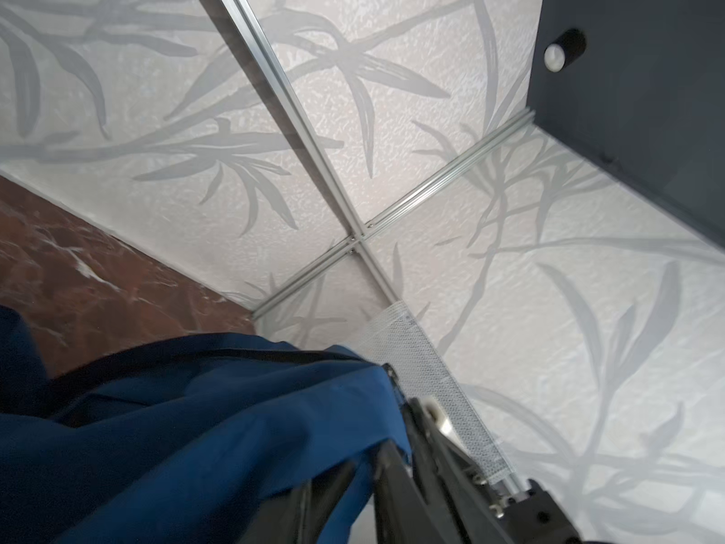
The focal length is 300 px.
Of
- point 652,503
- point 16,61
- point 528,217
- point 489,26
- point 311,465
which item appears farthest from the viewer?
point 528,217

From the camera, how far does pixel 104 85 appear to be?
0.404 meters

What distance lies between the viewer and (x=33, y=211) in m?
0.391

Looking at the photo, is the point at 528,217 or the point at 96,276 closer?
the point at 96,276

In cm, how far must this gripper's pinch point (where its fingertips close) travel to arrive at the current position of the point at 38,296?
45.3

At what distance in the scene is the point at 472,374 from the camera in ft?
2.269

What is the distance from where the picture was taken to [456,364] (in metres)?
0.709

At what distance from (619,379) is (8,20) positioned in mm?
1046

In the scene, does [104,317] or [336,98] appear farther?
[336,98]

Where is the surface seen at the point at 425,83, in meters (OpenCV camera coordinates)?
(0.133, -0.379, 0.668)

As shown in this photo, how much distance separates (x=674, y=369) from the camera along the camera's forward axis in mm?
599

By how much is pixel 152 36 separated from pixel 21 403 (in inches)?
17.08

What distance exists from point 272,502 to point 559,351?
2.426 feet

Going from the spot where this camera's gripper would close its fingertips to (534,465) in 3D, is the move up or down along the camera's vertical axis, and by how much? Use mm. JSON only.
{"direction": "down", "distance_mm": 290}

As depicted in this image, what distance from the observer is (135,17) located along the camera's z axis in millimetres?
377

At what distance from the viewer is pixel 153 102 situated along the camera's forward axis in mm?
445

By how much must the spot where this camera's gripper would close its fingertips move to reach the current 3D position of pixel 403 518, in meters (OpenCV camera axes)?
(0.015, -0.004, -0.032)

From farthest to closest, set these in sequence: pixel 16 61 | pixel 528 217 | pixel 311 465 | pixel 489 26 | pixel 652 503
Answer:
pixel 528 217
pixel 489 26
pixel 652 503
pixel 16 61
pixel 311 465

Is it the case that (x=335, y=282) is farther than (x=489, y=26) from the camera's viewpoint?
Yes

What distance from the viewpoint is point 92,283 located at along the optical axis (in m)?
0.417

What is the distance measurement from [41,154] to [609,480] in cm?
104.0

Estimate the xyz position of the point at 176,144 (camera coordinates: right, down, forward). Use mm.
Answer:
(-321, -205, 502)

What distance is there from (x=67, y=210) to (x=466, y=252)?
2.698 feet

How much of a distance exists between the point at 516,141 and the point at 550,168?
0.412 feet

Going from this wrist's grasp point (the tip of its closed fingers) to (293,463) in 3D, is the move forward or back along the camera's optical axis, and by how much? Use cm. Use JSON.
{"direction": "back", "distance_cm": 2.0}

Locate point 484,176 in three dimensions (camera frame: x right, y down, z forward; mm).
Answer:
(335, -250, 875)

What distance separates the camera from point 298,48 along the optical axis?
498mm
